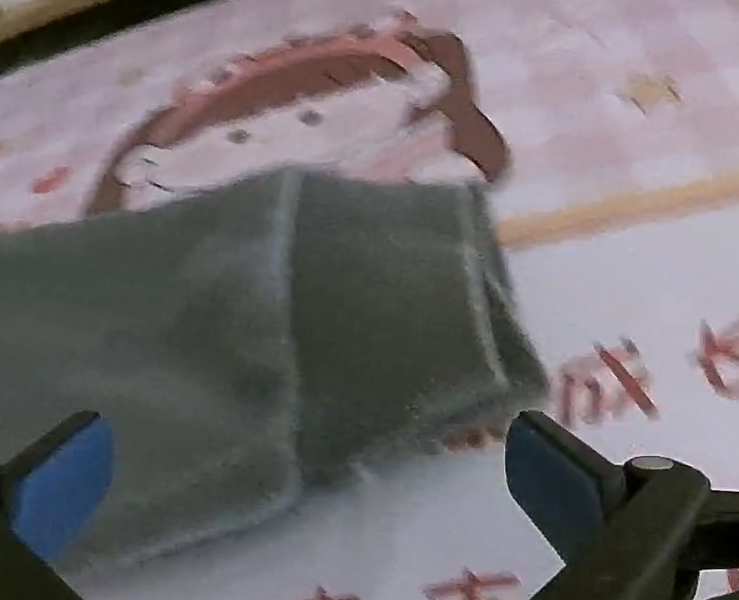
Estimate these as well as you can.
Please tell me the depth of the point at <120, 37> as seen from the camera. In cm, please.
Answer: I'd say 53.9 cm.
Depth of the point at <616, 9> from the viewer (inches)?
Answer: 13.7 in, roughly.
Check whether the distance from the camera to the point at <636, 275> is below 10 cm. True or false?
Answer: False.
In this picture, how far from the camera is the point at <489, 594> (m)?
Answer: Somewhere near 0.167 m.
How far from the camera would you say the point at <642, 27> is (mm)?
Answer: Looks like 327 mm.
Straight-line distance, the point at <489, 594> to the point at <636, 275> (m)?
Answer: About 0.108 m, straight-line.
